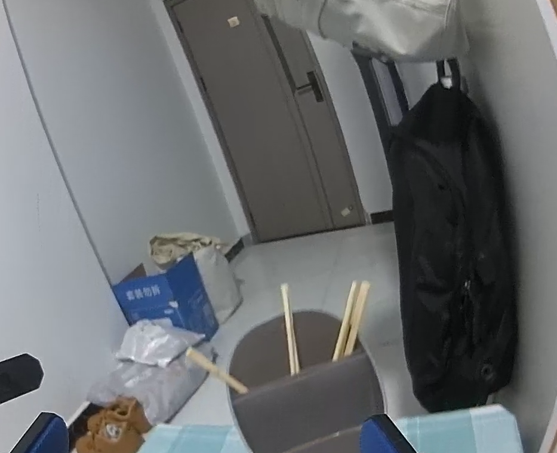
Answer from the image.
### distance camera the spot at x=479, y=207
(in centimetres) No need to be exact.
Roughly 37 cm

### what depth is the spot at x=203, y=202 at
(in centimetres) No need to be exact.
Roughly 234 cm

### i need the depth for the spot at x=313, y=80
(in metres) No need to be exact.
Roughly 2.32 m

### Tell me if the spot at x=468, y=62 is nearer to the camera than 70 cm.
Yes

